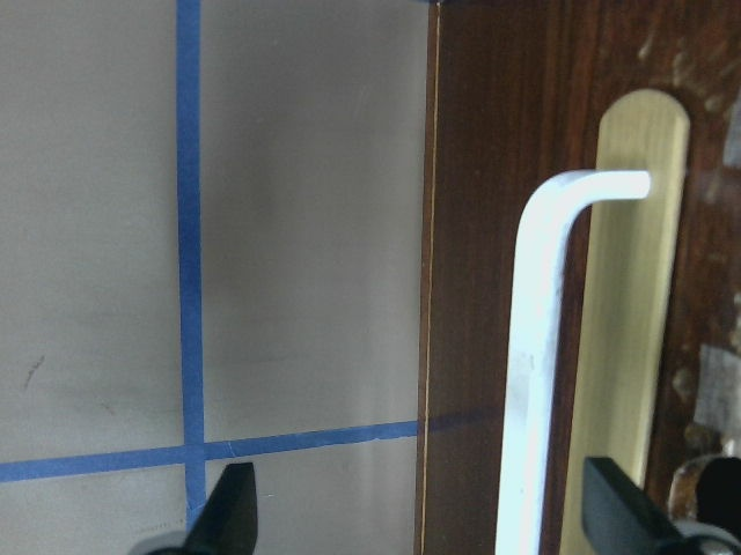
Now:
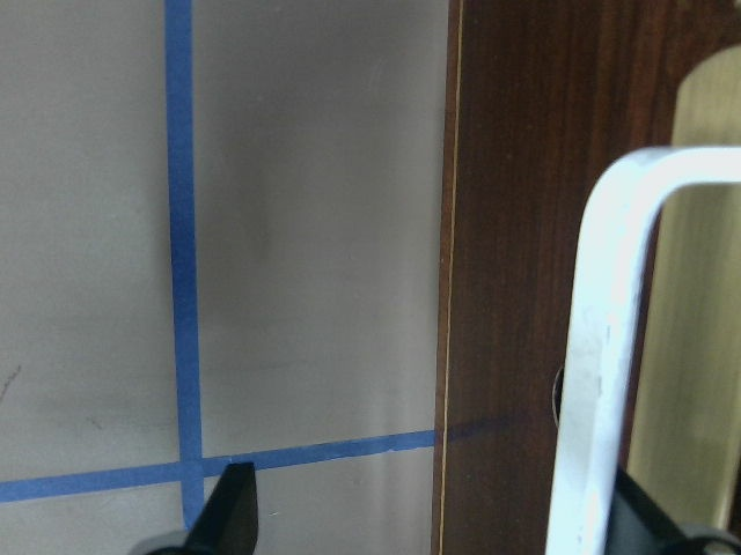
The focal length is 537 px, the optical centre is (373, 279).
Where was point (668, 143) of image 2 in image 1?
[594, 166]
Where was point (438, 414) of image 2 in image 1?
[420, 406]
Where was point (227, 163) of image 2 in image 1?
[229, 177]
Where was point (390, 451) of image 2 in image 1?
[376, 440]
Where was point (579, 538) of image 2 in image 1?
[517, 490]
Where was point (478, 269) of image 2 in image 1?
[453, 273]
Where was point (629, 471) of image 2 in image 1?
[572, 440]
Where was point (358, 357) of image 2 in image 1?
[346, 353]
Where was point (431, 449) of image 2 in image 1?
[414, 438]
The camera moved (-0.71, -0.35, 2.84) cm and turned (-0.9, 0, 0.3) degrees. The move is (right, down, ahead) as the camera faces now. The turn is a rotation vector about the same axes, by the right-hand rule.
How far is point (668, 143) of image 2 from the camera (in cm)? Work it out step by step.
Match in image 1: (594, 166)
Lens distortion: small
Corrected for the turn = (594, 166) rotated by (0.9, 0, -0.3) degrees = (594, 156)
Shift in x = 594 - 668 = -74 px
Pixels from centre = 594 - 373 = 221 px
Depth = (focal length · move right - pixels from centre · move ahead) / shift = (537 · (-0.71) - 221 · 2.84) / (-74) = (-381.27 - 627.64) / (-74) = -1008.91 / (-74) = 13.6 cm
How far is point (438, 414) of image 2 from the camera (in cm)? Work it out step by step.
Match in image 1: (420, 406)
Lens distortion: small
Corrected for the turn = (420, 406) rotated by (0.9, 0, -0.3) degrees = (420, 397)
Shift in x = 420 - 438 = -18 px
Pixels from centre = 420 - 373 = 47 px
Depth = (focal length · move right - pixels from centre · move ahead) / shift = (537 · (-0.71) - 47 · 2.84) / (-18) = (-381.27 - 133.48) / (-18) = -514.75 / (-18) = 28.6 cm
